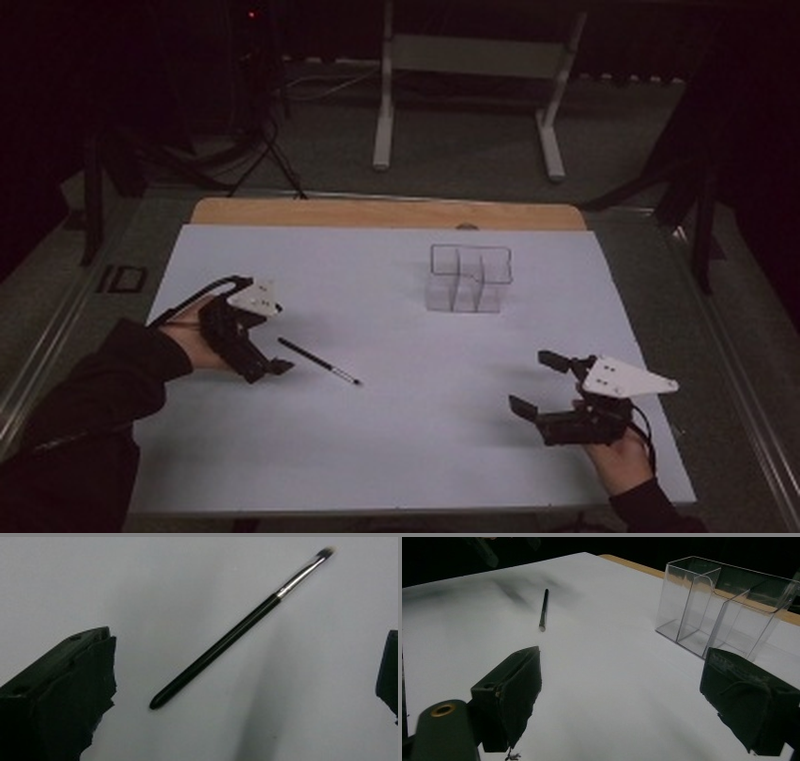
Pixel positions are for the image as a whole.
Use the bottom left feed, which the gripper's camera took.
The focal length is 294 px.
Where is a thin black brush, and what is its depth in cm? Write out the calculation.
Pixel: (239, 626)
Endpoints: (151, 708), (331, 548)
Size in the image = √((331 − 151)² + (708 − 548)²) = 241 px
True size ≈ 15.8 cm
Depth = focal length × true size ÷ size in the image = 294 × 15.8 ÷ 241 = 19.3 cm
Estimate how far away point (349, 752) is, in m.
0.160
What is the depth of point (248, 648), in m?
0.183
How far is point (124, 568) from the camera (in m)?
0.209
